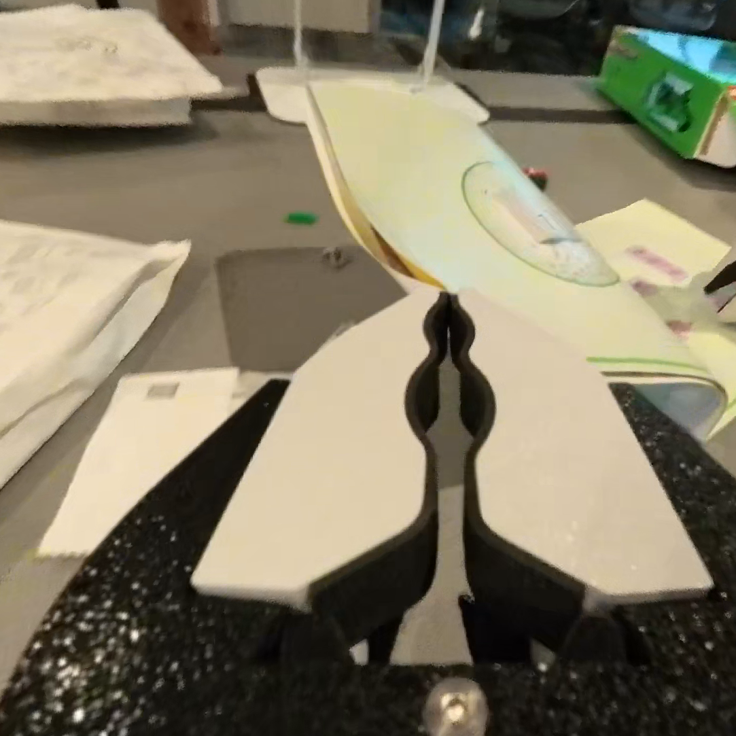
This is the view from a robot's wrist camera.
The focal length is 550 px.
Input: what depth is the point at (224, 199) at
I need it in cm.
Output: around 39 centimetres
Input: Range to the point at (32, 451) in cm?
Output: around 23 centimetres
Input: Is the distance from the camera to the point at (382, 369) smaller than the distance from the camera to the point at (24, 232)? Reply YES or NO.
Output: YES
Input: Depth reading at the point at (153, 398) in cm?
Output: around 25 centimetres
Input: Camera distance of the point at (231, 85) in cm?
Output: around 57 centimetres
